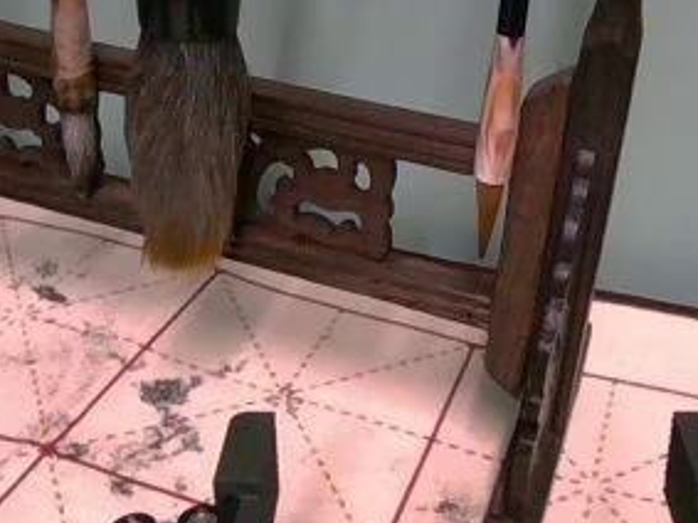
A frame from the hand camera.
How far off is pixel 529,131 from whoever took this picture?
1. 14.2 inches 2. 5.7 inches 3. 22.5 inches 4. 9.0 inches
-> 4. 9.0 inches
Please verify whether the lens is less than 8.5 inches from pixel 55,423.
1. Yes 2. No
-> 2. No
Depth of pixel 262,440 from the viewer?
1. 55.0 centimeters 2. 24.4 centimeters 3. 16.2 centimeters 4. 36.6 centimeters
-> 3. 16.2 centimeters
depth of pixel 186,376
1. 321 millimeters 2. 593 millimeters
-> 1. 321 millimeters
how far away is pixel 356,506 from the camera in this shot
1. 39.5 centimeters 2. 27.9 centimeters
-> 2. 27.9 centimeters
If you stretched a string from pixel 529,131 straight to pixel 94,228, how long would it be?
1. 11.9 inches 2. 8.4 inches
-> 2. 8.4 inches
